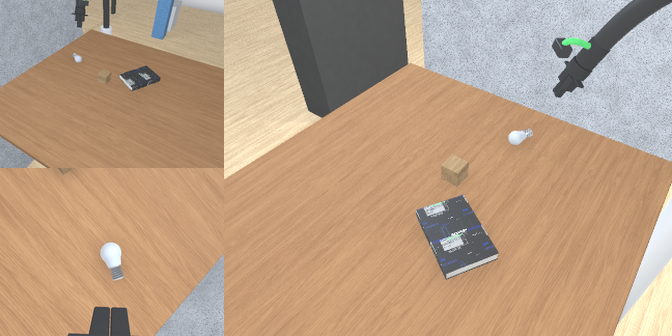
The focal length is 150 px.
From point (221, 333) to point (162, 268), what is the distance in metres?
0.186

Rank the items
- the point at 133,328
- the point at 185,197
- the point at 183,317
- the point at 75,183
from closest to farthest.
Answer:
1. the point at 133,328
2. the point at 75,183
3. the point at 185,197
4. the point at 183,317

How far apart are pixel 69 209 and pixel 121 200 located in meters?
0.118

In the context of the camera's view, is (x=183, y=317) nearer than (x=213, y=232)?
No

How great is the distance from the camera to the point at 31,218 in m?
0.300

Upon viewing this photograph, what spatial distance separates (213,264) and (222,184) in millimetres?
227

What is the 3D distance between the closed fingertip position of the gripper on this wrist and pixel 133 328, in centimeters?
21.5

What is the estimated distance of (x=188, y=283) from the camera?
0.349m

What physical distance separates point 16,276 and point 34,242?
2.83 inches

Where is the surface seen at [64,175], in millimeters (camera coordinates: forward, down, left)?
(327, -165, 102)

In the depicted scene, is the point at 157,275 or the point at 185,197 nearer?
the point at 157,275

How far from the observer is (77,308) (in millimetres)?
292

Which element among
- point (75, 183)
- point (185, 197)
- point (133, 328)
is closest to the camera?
point (133, 328)

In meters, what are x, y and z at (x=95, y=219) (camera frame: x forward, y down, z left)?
(0.327, -0.071, 0.036)

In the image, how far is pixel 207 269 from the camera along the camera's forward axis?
1.196 ft

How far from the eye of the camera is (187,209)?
379 millimetres

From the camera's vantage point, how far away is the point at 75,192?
0.327 m

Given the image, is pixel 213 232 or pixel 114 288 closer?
pixel 114 288

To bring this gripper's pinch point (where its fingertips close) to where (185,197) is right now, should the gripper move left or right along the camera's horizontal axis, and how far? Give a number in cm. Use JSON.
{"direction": "right", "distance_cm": 18.9}

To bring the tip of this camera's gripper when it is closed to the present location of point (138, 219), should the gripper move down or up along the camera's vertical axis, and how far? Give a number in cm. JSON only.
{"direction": "up", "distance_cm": 12.7}

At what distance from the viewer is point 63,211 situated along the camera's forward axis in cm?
31.5

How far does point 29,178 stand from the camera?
31.1cm

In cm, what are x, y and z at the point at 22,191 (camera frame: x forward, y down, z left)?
(30.4, -12.3, 18.1)

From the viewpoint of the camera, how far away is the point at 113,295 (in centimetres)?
31.0

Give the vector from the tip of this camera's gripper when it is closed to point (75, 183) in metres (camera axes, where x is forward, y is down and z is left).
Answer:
(0.203, -0.203, 0.079)

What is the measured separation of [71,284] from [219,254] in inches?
14.40

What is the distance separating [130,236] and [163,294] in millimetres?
149
